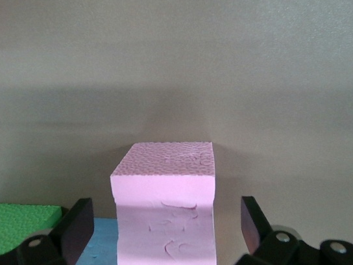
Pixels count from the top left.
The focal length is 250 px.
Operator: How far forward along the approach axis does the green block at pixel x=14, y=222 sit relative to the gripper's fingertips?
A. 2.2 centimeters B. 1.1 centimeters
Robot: A
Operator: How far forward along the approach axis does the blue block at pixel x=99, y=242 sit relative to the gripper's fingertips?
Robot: 1.4 centimeters
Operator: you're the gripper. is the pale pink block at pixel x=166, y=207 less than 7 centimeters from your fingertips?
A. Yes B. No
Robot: A
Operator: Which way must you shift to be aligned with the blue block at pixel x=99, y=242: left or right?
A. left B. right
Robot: A
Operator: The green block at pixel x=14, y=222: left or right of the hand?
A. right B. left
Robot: B
